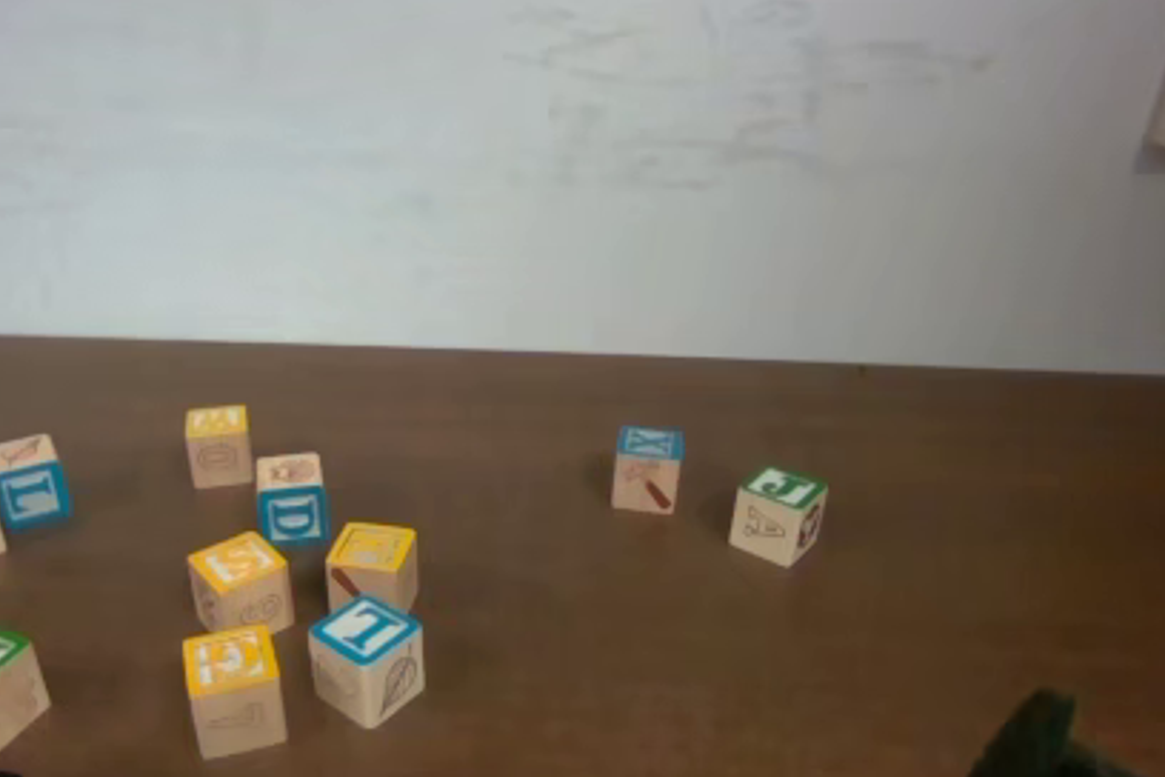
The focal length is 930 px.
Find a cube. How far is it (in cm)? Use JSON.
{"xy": [232, 664], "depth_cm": 31.7}
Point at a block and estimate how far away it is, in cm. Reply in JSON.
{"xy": [372, 635], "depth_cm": 32.9}
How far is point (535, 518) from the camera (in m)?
0.450
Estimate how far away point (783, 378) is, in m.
0.586
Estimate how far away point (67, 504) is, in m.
0.452
